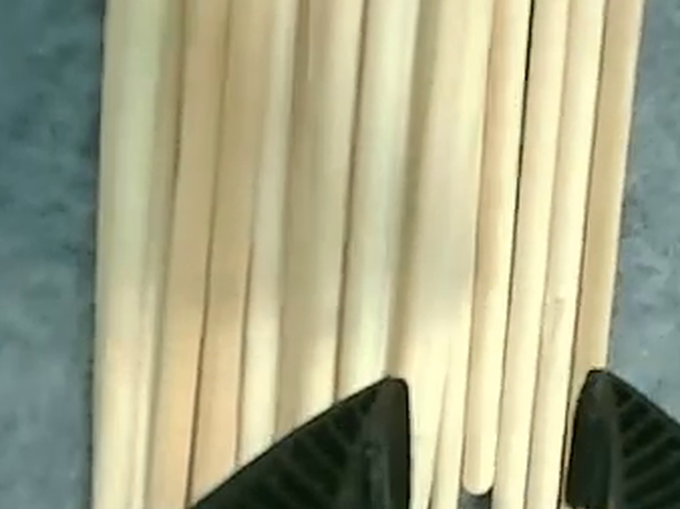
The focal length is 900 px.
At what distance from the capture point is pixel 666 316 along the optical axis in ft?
0.485

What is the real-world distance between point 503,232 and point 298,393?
0.132ft

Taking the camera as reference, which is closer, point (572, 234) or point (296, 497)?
point (296, 497)

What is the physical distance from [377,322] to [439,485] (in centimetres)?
3.3

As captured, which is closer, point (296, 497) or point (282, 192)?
point (296, 497)

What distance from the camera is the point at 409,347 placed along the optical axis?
14.0 cm

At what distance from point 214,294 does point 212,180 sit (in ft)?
0.056

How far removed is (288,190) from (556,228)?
0.042 metres

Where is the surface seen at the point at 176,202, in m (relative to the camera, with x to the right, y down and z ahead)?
(-0.024, -0.008, 0.138)

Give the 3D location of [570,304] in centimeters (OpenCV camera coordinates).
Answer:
(3.7, 0.8, 14.4)

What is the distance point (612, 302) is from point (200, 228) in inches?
2.66

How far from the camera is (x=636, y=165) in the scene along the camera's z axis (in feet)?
0.467

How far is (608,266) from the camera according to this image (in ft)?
0.469

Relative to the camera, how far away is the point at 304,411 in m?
0.142

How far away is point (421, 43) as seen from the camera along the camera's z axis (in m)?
0.129

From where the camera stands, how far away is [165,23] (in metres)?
0.133

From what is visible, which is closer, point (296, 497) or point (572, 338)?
point (296, 497)

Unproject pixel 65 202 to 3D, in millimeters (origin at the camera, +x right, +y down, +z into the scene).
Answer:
(-41, -8, 146)

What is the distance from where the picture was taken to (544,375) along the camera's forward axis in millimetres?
147

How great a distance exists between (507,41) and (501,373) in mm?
53

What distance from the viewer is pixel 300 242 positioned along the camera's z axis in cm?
13.6
